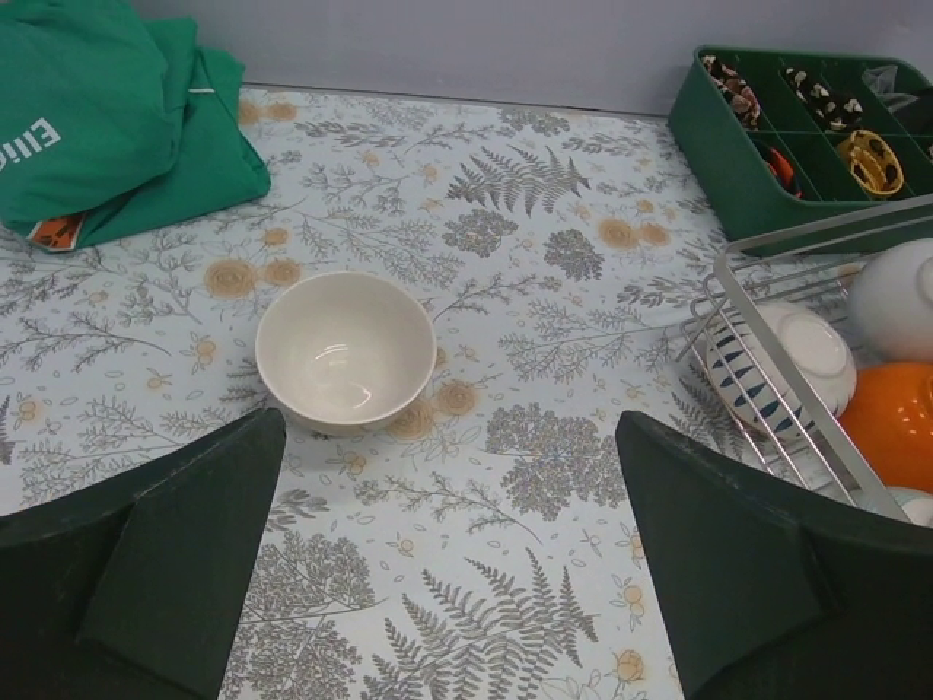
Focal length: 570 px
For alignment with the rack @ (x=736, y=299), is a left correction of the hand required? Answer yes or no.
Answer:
No.
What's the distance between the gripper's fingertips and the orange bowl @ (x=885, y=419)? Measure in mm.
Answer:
423 mm.
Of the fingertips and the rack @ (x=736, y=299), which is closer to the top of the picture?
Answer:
The rack @ (x=736, y=299).
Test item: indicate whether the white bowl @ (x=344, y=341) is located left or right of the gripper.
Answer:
Left.
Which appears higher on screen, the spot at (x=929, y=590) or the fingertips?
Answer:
The fingertips.
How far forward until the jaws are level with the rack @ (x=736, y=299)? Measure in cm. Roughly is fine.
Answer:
20 cm.
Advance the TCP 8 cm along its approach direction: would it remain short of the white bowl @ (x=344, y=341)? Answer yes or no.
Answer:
Yes.
